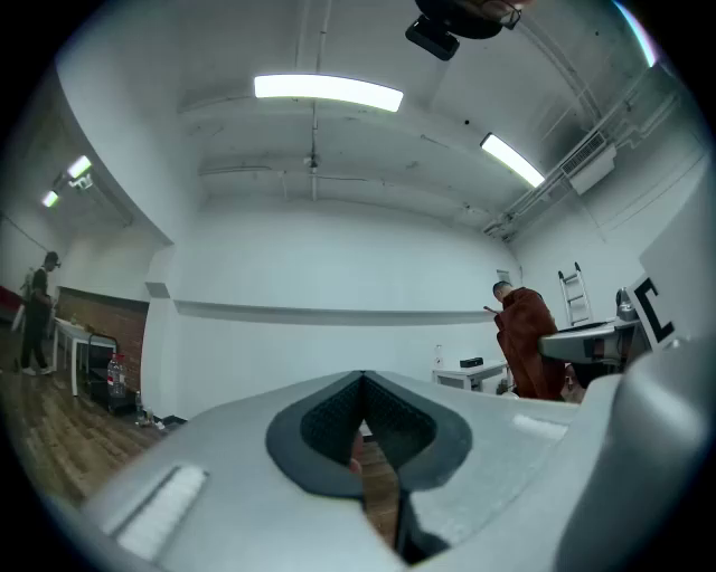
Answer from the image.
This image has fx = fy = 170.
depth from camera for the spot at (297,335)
1.62 meters.
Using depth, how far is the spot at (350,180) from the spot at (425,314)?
1.90 meters.
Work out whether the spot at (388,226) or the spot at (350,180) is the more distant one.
The spot at (388,226).
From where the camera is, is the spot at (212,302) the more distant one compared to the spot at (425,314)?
Nope.
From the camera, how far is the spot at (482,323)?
2.12 meters.
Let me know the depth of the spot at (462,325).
2.03 meters.
